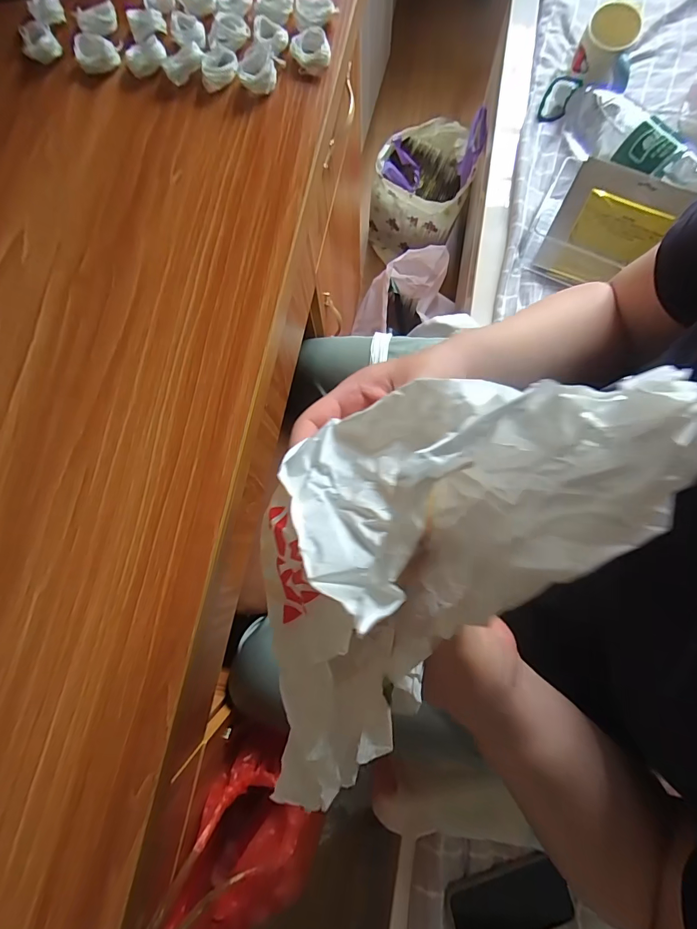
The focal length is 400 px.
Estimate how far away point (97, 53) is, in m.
0.30
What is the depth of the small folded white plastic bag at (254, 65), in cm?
29.6
